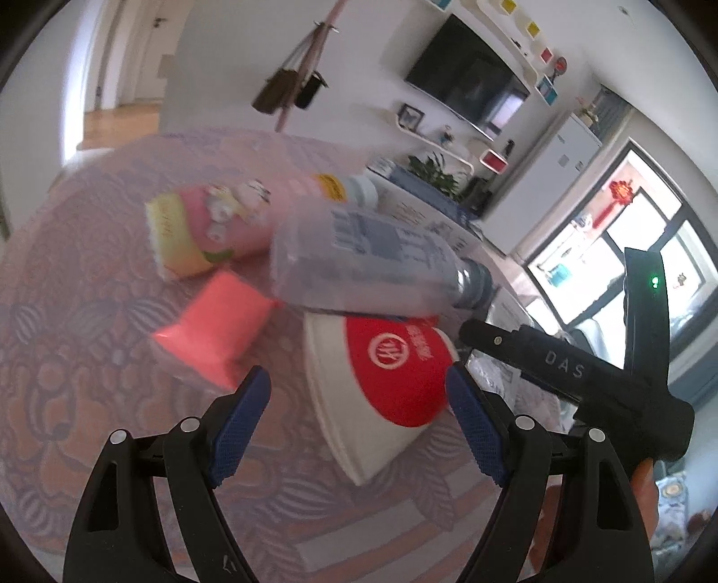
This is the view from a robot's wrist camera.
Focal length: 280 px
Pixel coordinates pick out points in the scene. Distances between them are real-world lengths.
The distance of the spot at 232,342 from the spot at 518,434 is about 124 mm.
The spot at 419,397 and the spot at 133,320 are 164 mm apart.
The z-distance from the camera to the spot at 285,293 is 131 mm.
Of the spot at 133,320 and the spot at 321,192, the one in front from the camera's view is the spot at 133,320.
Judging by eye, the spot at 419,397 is 128 mm from the camera.
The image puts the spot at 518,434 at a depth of 65 mm.
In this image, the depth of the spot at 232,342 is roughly 123 mm.
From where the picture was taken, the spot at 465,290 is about 181 mm away.
